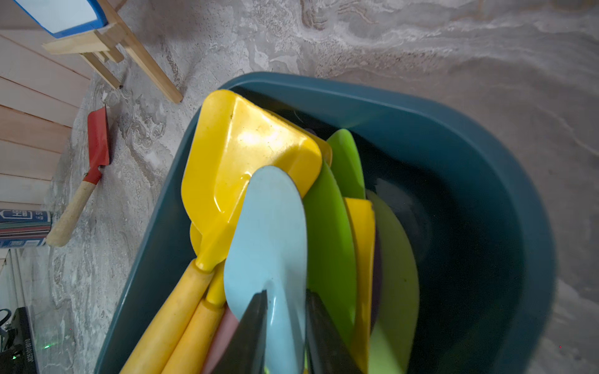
| jaws-to-big yellow plastic shovel @ (242,139) translation | left 27 mm, up 56 mm, forward 54 mm |
| the red shovel @ (59,237) horizontal offset from tool tip | left 310 mm |
| the red shovel @ (59,237) forward separation from the fingertips along the approach axis | 158 mm |
